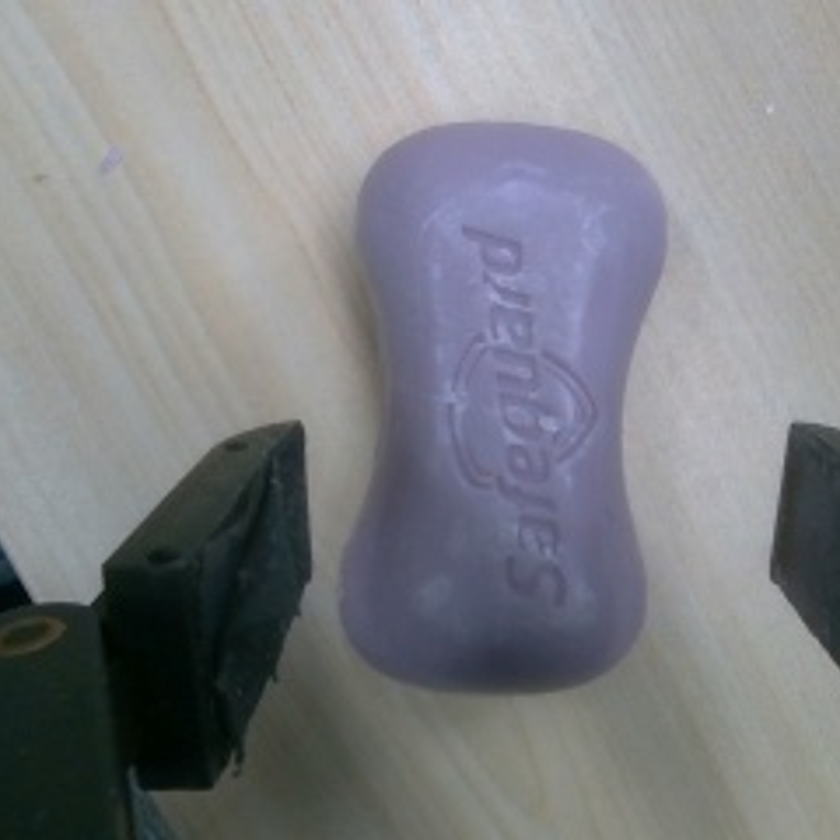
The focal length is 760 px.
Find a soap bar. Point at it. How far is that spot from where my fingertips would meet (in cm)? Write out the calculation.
Where the fingertips would meet: at (535, 463), depth ≈ 11.2 cm
Soap bar: at (509, 211), depth ≈ 11.8 cm
Ahead = object depth - fingertip depth = 11.8 - 11.2 = 0.6 cm
Right of the fingertips ≈ -0.3 cm
Down from the fingertips ≈ -3.9 cm
Total distance = √(ahead² + right² + down²) = √(0.6² + (-0.3)² + (-3.9)²) = 4.0 cm
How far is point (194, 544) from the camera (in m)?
0.068
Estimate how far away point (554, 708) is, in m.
0.153
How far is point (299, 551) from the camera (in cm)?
11.0
